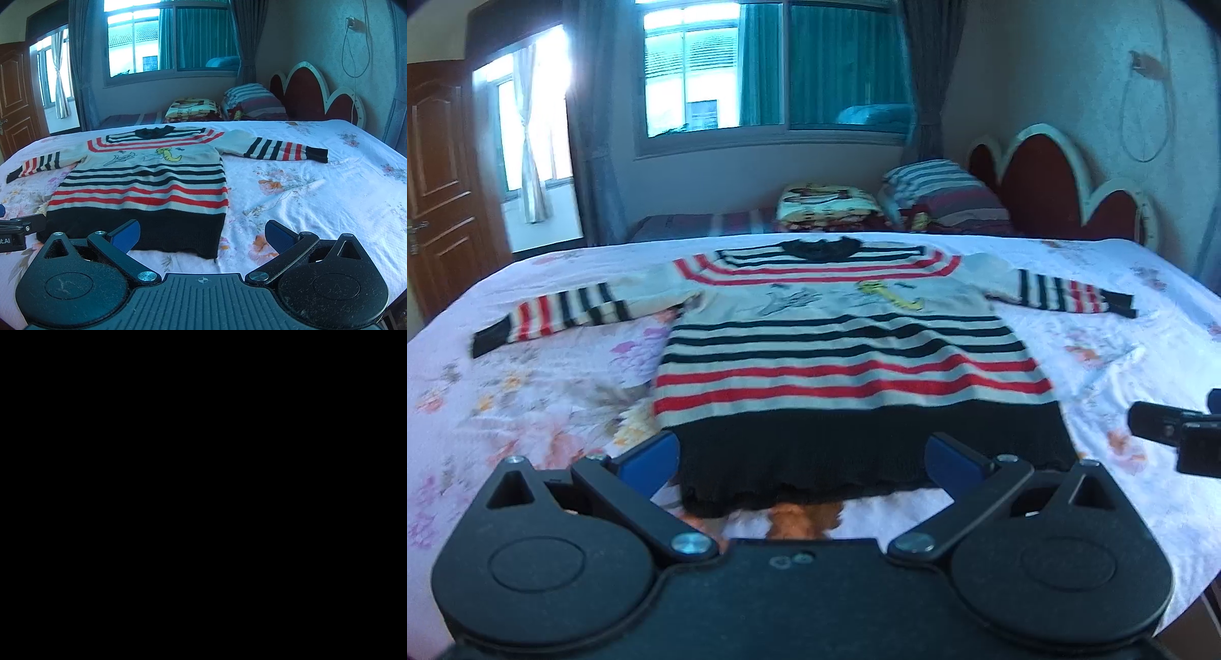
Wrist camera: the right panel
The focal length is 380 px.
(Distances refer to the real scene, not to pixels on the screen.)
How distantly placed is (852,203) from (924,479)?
4.926 ft

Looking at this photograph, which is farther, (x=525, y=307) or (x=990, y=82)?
(x=990, y=82)

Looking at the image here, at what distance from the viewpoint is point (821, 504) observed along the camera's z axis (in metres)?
0.26

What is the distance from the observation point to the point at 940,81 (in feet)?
5.54

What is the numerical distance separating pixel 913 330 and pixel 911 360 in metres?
0.06

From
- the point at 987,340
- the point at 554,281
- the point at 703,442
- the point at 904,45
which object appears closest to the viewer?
the point at 703,442

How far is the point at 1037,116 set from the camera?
1.37 m

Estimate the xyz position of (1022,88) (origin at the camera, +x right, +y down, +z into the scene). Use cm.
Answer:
(116.5, -138.2, 140.8)

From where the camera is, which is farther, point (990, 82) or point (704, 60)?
point (704, 60)

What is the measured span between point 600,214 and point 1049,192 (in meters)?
2.29

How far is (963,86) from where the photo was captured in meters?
1.72

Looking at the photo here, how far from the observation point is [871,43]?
92.97 inches

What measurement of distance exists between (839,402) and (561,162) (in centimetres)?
383.6

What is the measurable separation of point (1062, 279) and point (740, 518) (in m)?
0.70

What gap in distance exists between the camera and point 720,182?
1.93m

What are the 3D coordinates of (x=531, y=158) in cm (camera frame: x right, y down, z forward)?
(-264.9, -181.8, 259.8)

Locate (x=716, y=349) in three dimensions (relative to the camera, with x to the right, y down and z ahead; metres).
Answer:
(-0.099, 0.005, 0.419)

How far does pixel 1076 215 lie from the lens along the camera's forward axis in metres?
1.24

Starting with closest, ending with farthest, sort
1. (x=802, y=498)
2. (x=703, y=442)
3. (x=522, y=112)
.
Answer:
(x=802, y=498), (x=703, y=442), (x=522, y=112)

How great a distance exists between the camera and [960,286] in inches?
22.07

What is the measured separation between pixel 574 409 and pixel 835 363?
0.931 ft

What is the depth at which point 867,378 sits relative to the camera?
1.245ft

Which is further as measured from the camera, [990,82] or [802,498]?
[990,82]
